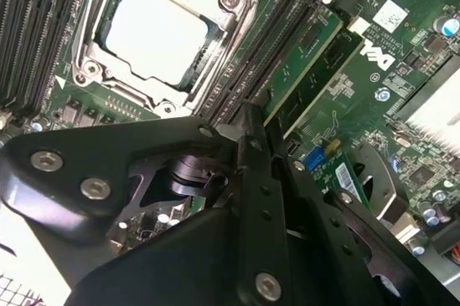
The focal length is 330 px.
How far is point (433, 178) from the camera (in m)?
0.212
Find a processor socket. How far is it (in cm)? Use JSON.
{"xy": [166, 22], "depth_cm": 16.3}
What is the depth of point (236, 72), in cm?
18.0
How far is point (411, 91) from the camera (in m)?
0.182
